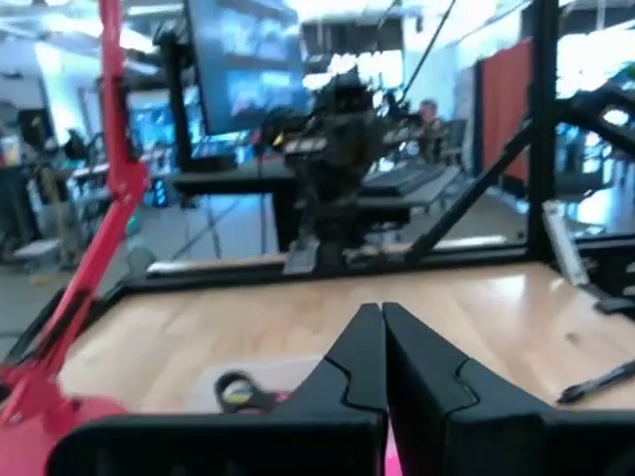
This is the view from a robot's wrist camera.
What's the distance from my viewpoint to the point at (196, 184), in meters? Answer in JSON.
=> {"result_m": 1.242}
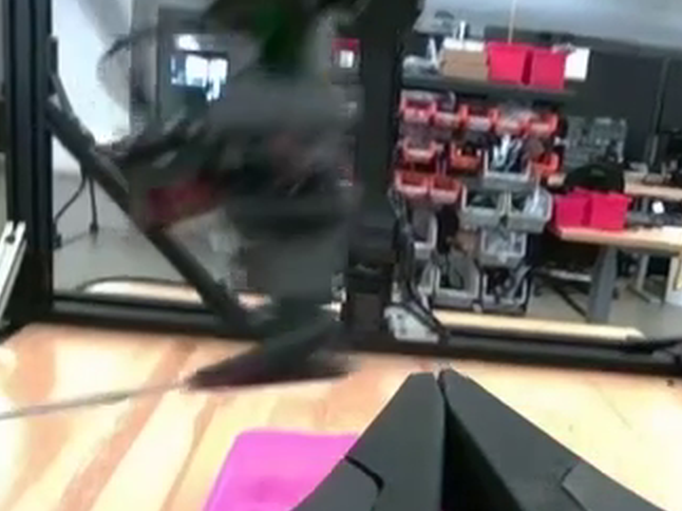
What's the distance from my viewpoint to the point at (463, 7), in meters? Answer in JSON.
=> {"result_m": 4.808}
